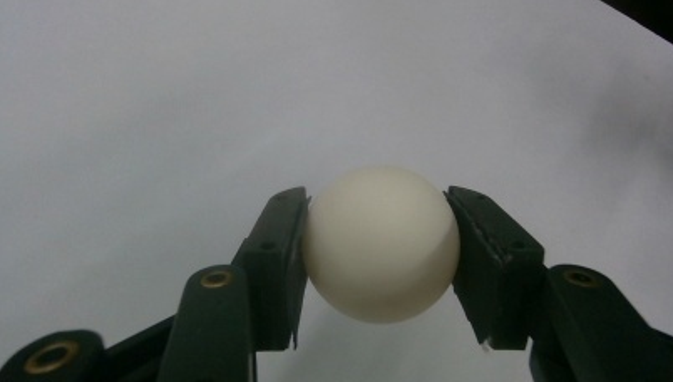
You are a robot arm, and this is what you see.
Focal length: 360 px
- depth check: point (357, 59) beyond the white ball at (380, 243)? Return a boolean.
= True
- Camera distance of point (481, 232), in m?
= 0.07
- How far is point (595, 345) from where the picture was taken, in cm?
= 5
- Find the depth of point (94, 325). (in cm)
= 14
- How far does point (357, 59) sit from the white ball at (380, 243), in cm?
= 21
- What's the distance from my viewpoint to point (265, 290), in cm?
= 7
